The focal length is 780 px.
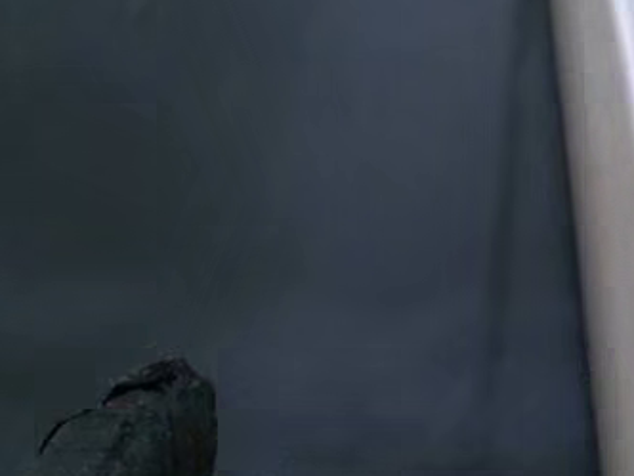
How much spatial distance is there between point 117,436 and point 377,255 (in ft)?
0.287

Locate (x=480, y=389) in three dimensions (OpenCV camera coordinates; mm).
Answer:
(30, 28, 139)

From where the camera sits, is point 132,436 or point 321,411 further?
point 321,411

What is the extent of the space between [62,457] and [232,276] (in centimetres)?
7.8

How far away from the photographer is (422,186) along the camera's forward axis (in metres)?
0.172

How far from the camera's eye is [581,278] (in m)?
0.118

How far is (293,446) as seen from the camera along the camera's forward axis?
0.130 metres

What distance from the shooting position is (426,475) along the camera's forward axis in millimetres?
128

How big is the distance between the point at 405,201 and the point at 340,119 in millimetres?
29

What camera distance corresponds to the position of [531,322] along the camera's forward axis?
0.137 meters

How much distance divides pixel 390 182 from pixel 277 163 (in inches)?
0.99

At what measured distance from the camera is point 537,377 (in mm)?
136

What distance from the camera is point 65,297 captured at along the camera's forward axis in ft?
0.482

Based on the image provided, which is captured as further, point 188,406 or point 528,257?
point 528,257

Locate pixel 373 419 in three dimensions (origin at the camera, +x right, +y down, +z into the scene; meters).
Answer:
(0.010, 0.032, 0.134)

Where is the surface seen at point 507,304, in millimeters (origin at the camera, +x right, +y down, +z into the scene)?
(36, 13, 144)

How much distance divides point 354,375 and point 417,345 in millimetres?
14

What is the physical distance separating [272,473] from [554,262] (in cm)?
5.8

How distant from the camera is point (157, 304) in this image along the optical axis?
14.5cm

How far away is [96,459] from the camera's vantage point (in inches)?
2.98
